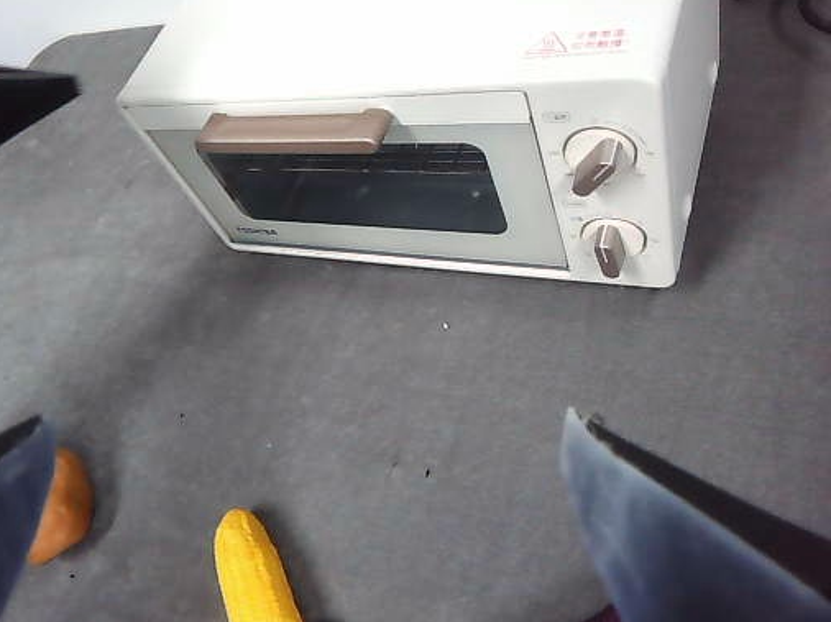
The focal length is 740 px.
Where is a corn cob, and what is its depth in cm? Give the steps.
Location: (263, 614)
Edge pixels: (225, 603), (289, 588)
Apparent size = sqrt((289 - 225)^2 + (603 - 588)^2) = 66 px
Physical size: about 4.1 cm
Distance from the camera = focal length * physical size / apparent size = 740 * 4.1 / 66 = 46.0 cm
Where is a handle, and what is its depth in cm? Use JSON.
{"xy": [329, 133], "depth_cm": 43.6}
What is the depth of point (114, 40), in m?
1.053
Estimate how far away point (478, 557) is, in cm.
45.5
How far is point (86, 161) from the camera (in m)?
0.893
